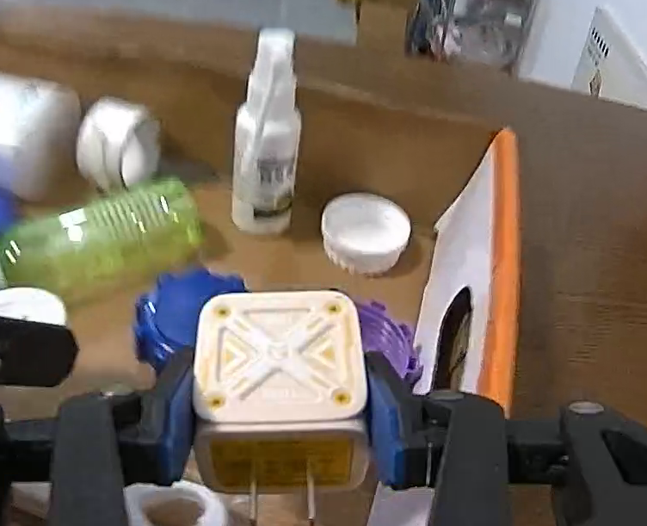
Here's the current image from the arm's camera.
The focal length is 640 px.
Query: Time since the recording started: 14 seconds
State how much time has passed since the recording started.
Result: 14 seconds
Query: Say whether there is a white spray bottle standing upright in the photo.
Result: Yes, a white spray bottle is standing upright in the box.
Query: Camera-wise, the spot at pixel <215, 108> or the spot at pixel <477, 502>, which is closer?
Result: The spot at pixel <477, 502>.
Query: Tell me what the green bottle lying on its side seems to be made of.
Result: It seems to be made of translucent plastic.
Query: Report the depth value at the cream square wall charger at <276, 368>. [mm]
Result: 129mm.
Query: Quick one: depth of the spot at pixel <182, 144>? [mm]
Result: 315mm.
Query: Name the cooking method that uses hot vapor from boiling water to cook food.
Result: Steaming
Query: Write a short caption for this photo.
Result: Gripper holding a plug adapter above a box of plastic items
